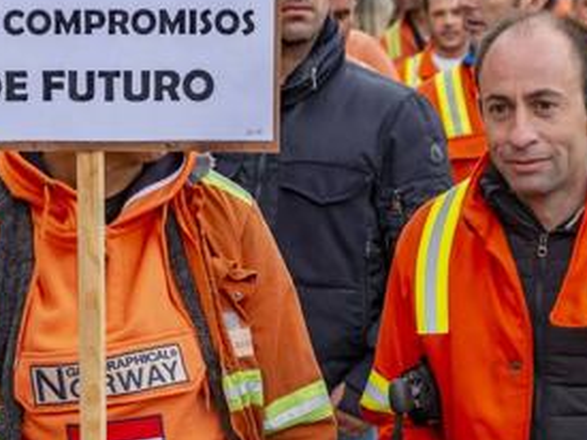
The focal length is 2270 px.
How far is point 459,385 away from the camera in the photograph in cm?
423

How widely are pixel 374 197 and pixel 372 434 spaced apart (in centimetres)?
59

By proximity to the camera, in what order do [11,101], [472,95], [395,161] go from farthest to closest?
[472,95] > [395,161] > [11,101]

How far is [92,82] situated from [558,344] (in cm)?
98

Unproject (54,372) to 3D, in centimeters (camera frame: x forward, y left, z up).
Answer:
(390, 41, -26)

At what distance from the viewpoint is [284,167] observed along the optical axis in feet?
17.5

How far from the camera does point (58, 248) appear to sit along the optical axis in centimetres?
397

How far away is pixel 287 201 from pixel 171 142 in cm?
146

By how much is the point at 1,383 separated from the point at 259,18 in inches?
30.4

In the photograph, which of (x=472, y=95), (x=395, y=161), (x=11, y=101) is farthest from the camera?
(x=472, y=95)

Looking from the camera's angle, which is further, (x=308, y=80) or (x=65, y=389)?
(x=308, y=80)

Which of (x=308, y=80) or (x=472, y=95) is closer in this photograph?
(x=308, y=80)

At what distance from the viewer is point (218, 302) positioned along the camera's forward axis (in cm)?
399

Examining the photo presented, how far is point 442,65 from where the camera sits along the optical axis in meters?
10.1

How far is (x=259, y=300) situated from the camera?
4.05m

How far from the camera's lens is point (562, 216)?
425 centimetres

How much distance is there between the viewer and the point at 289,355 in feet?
13.4

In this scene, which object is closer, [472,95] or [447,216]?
[447,216]

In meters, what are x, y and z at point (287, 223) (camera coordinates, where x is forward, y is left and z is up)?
(5.36, 0.02, -0.01)

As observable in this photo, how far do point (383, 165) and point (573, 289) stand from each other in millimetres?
1298

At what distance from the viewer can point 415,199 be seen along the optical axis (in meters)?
5.34

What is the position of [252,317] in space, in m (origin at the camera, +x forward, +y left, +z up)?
(4.05, 0.07, -0.17)

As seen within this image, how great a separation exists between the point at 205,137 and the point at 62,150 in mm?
248
